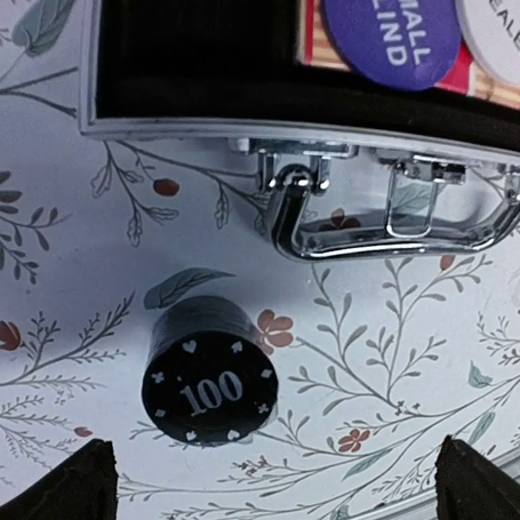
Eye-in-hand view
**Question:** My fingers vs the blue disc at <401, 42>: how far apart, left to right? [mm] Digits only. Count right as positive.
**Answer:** +35

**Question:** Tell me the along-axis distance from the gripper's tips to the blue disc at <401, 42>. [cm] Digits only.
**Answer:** 5.0

